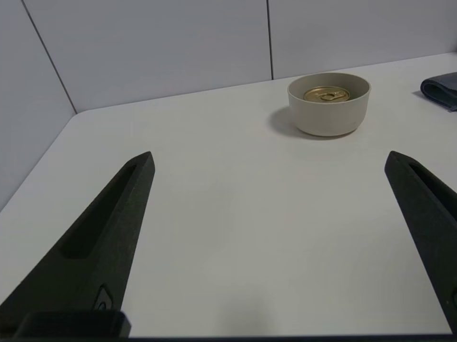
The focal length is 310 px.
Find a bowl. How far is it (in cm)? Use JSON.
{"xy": [329, 118], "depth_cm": 40.0}
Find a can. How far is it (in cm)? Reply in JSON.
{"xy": [326, 93], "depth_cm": 46.1}
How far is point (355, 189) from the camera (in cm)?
34.1
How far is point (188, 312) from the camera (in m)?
0.245
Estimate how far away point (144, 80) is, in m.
0.612
